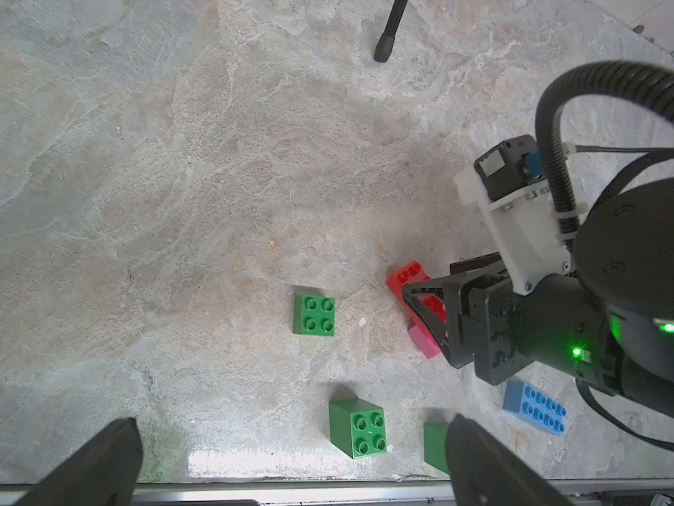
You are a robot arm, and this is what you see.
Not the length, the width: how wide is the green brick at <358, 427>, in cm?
approx. 4.5 cm

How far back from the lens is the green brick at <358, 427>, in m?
approx. 0.266 m

